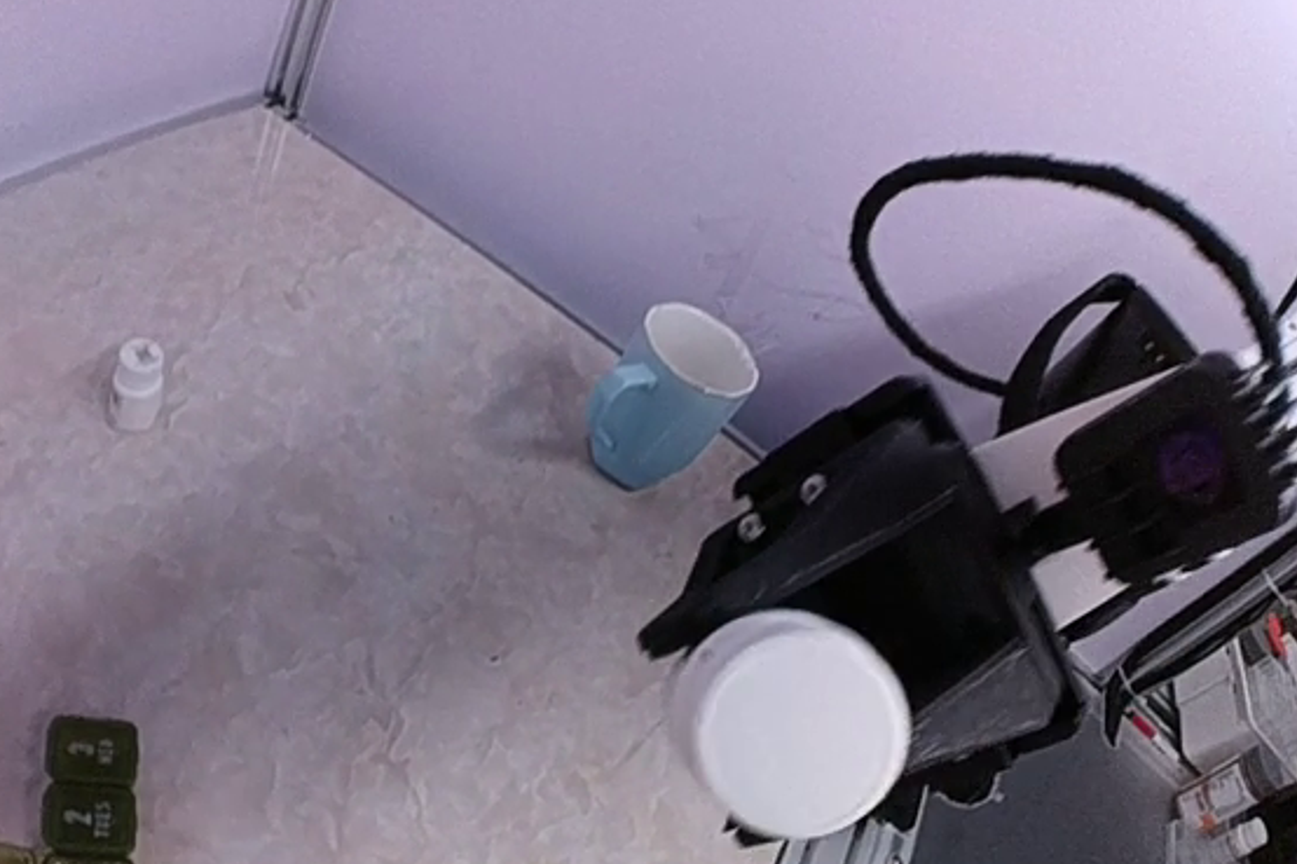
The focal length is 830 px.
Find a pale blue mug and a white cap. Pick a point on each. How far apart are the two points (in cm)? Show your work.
Pale blue mug: at (675, 382), depth ≈ 48.4 cm
White cap: at (787, 710), depth ≈ 10.6 cm
Offset across the image ≈ 11.0 cm
Depth offset = 48.4 - 10.6 = 37.8 cm
Total distance = √(offset across the image² + depth offset²) = √(11.0² + 37.8²) = 39.4 cm
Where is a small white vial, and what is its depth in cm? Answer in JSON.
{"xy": [139, 382], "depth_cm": 39.3}
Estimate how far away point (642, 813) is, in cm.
42.8
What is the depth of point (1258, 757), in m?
0.588
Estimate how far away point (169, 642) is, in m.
0.364
